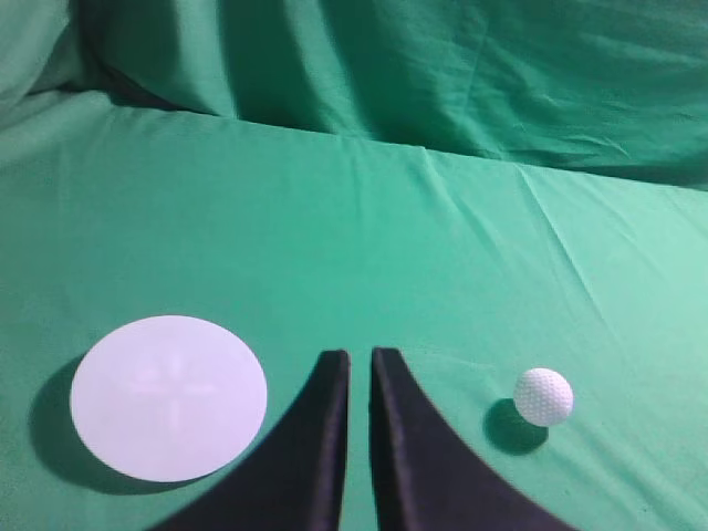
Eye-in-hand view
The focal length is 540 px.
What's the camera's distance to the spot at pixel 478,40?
Approximately 674 mm
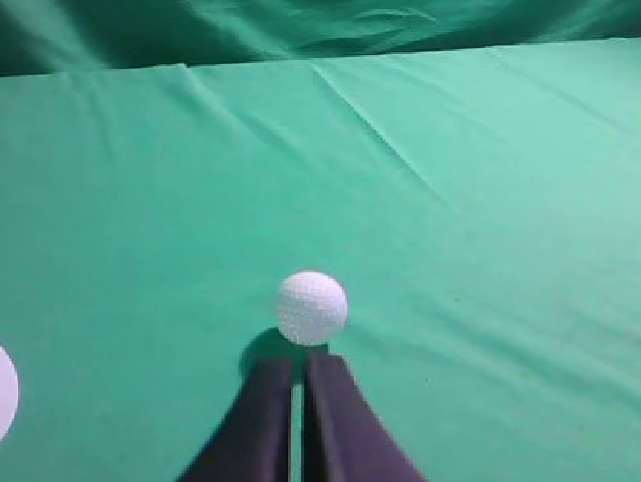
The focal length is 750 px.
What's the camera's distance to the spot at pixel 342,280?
Approximately 468 mm
